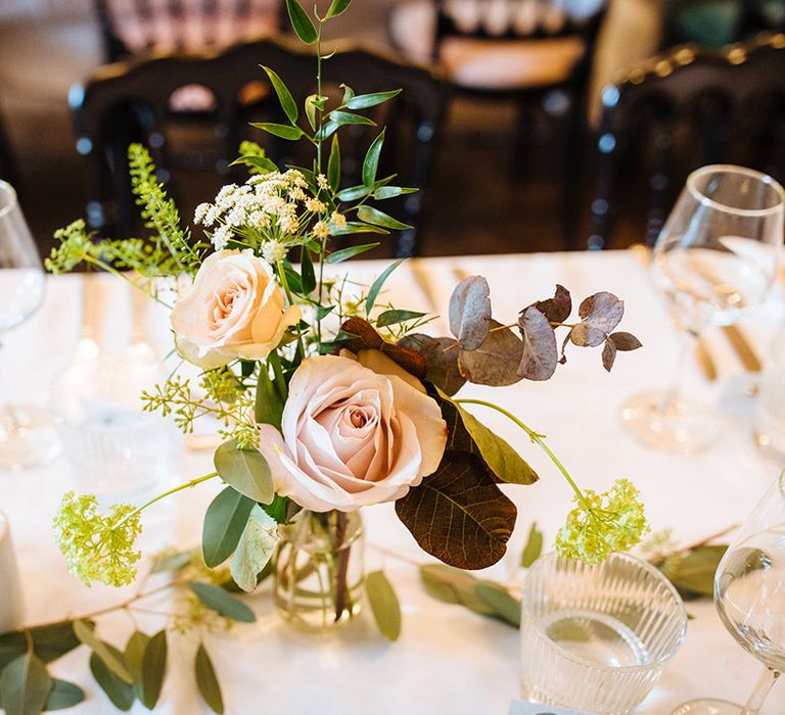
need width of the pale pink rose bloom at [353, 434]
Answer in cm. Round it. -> 8
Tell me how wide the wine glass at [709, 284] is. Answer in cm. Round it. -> 8
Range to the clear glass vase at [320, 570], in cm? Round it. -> 81
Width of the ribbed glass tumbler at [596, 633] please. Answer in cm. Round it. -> 10
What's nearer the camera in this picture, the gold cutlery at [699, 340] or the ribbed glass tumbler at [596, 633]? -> ribbed glass tumbler
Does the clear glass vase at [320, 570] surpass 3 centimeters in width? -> yep
